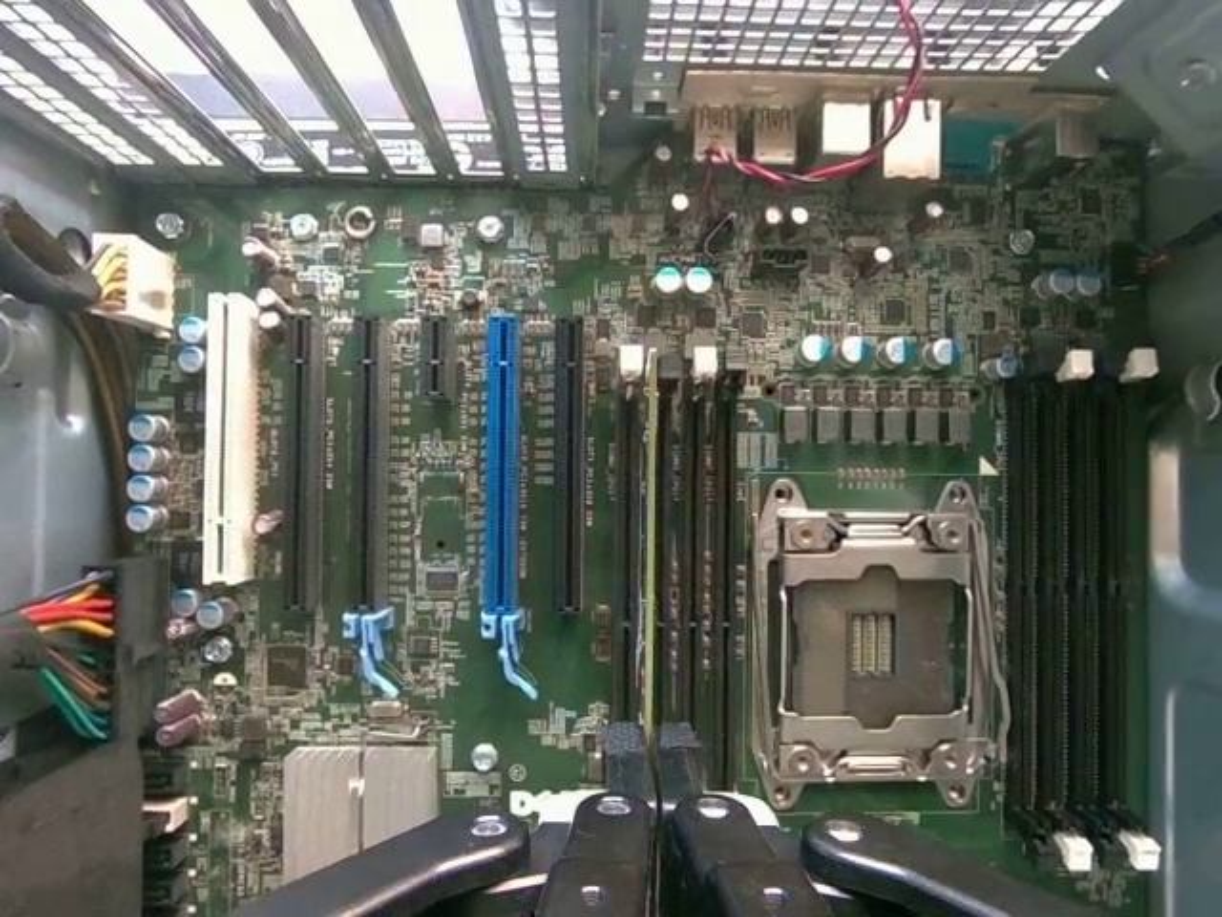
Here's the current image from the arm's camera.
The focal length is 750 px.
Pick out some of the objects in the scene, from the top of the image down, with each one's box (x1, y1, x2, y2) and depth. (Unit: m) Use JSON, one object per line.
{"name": "green computer motherboard", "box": [137, 149, 1146, 917], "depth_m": 0.236}
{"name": "white power connector", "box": [90, 233, 176, 336], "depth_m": 0.222}
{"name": "white PCI slot", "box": [202, 294, 258, 585], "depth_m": 0.223}
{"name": "black PCIe slot", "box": [281, 315, 327, 611], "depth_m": 0.227}
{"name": "blue PCIe slot", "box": [481, 315, 537, 699], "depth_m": 0.227}
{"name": "black RAM slot", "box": [418, 315, 458, 401], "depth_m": 0.230}
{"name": "black PCIe slot", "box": [351, 317, 391, 608], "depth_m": 0.230}
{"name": "black PCIe slot", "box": [554, 317, 586, 615], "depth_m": 0.234}
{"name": "black PCIe slot", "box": [710, 371, 743, 789], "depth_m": 0.237}
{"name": "black PCIe slot", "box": [651, 378, 689, 722], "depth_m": 0.234}
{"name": "black PCIe slot", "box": [1065, 384, 1117, 808], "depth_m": 0.239}
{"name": "black PCIe slot", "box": [1037, 384, 1071, 810], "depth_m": 0.239}
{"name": "black PCIe slot", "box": [611, 388, 643, 722], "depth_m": 0.236}
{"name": "silver CPU socket", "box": [748, 478, 1010, 808], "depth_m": 0.237}

